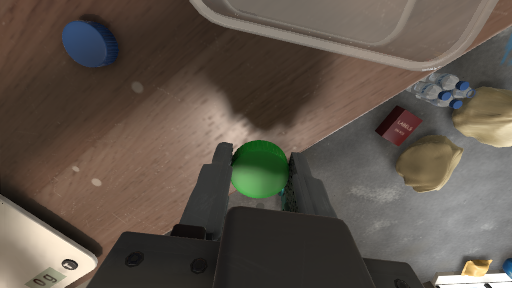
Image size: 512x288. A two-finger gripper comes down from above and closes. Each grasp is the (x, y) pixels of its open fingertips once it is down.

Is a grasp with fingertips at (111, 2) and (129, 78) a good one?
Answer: No

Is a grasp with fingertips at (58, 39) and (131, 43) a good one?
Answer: Yes

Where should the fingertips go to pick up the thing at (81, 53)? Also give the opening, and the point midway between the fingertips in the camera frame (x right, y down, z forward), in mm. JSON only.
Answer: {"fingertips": [[82, 3], [107, 79]], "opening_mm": 54, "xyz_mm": [-126, -78, 171]}

